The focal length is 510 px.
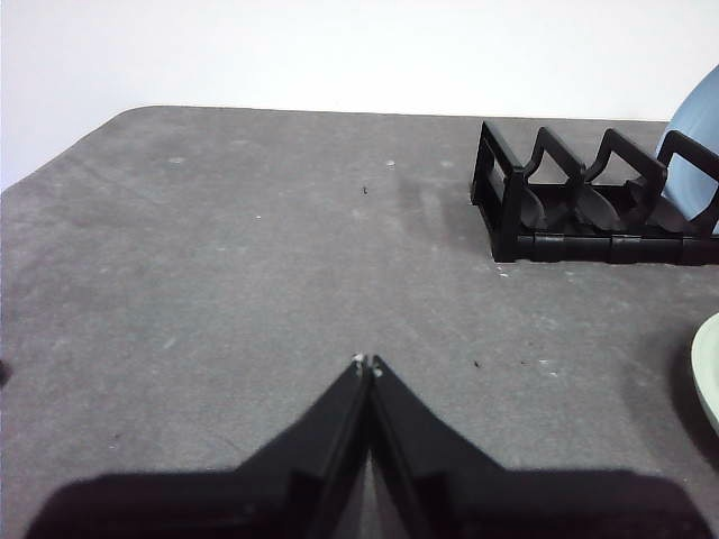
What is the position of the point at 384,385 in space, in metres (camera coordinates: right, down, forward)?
(0.004, 0.025, 0.111)

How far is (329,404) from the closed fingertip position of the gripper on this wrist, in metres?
0.03

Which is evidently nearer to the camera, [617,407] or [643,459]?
[643,459]

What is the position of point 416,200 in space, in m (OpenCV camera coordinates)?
(0.047, -0.068, 0.495)

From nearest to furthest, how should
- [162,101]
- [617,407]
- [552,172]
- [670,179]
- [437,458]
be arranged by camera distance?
[437,458] → [617,407] → [670,179] → [552,172] → [162,101]

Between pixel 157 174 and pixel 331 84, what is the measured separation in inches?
11.87

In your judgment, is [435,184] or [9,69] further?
[9,69]

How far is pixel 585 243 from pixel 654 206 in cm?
6.2

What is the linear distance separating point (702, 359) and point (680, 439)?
4.7cm

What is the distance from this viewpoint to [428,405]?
10.99 inches

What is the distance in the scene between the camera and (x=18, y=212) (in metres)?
0.45

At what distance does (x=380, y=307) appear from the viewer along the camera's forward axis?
13.80 inches

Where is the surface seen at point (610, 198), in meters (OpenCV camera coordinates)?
(0.222, -0.066, 0.469)

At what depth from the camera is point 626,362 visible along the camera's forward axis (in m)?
0.31

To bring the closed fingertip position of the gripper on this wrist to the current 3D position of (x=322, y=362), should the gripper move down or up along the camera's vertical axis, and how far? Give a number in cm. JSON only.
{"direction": "down", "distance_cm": 2.8}

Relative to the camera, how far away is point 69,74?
0.71 m

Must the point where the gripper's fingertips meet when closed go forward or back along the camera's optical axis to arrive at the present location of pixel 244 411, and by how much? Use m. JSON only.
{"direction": "forward", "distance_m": 0.139}

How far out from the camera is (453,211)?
1.561ft

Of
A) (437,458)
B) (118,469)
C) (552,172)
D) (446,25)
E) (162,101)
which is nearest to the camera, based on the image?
(437,458)

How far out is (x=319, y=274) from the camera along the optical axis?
0.38m

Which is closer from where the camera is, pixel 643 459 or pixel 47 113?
pixel 643 459

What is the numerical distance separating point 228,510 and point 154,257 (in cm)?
37.5

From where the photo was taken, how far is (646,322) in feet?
1.14

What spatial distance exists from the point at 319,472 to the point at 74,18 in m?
0.80

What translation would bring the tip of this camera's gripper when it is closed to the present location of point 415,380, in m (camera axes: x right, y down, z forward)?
(0.027, 0.037, 0.162)

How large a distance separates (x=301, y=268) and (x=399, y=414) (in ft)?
0.98

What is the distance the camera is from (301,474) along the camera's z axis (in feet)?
0.20
